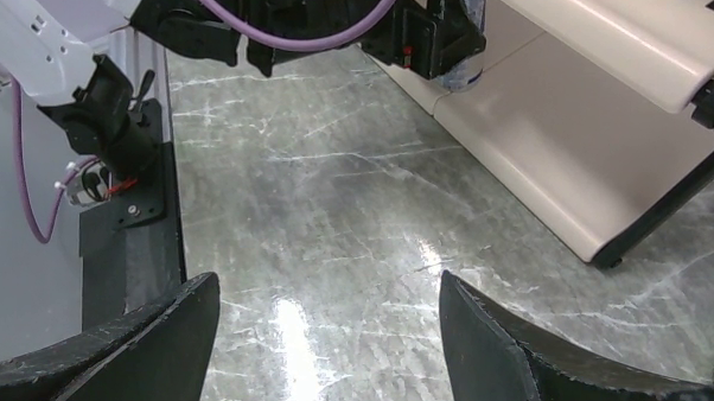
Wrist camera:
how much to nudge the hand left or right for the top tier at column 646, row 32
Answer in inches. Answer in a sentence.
Taken left-right from the claw, the top tier at column 646, row 32 is located 6.7 in to the right.
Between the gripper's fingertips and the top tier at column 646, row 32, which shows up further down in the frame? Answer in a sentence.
The gripper's fingertips are further down in the frame.
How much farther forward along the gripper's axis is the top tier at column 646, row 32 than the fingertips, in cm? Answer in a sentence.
In the gripper's forward direction, the gap from the tips to the top tier at column 646, row 32 measures 16.1 cm.
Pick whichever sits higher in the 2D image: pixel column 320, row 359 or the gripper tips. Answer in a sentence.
The gripper tips are higher in the 2D image.
